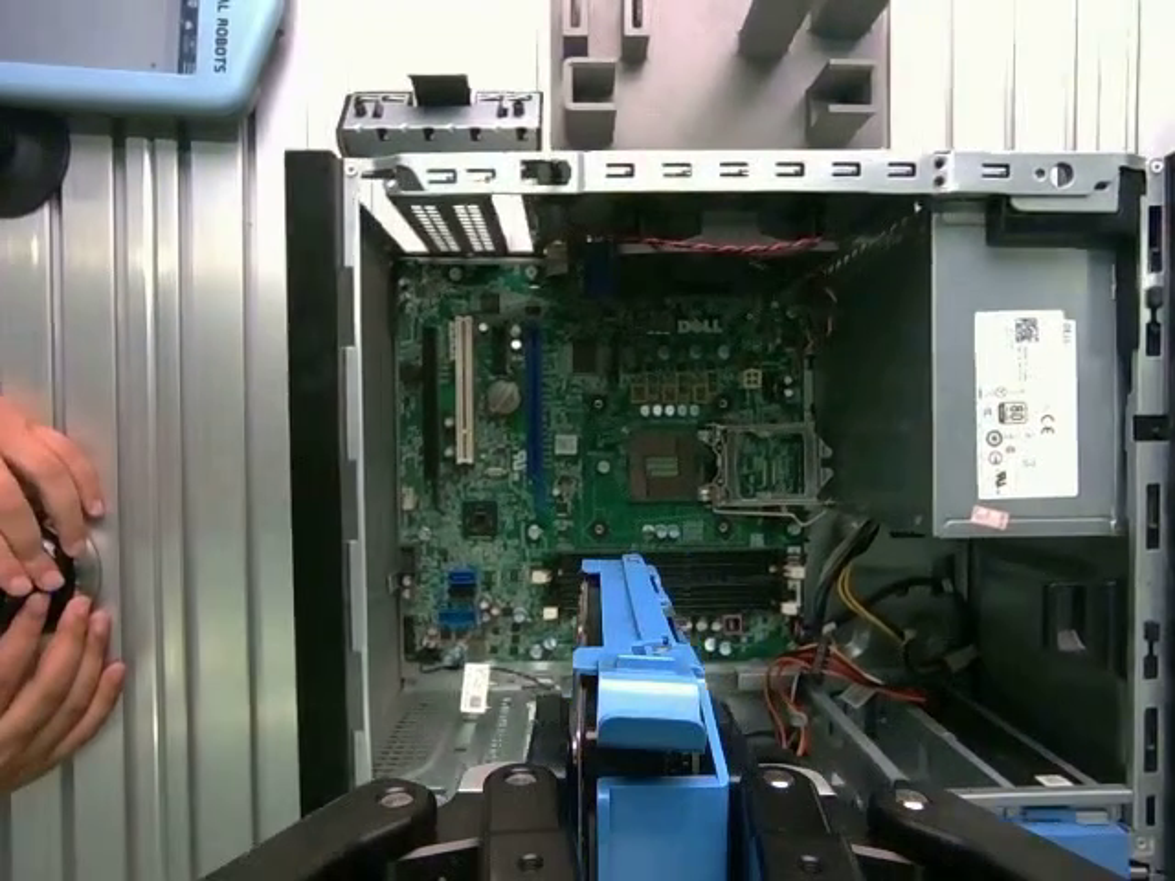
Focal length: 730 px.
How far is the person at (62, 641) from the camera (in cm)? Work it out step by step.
Actual size ≈ 19.6 cm
Edge pixels: (62, 434), (62, 760)
Apparent size = 760 − 434 = 326 px
Distance from the camera = focal length × actual size / apparent size = 730 × 19.6 / 326 = 43.9 cm
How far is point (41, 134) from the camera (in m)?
0.433
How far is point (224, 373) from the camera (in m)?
0.447
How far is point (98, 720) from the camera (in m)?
0.439
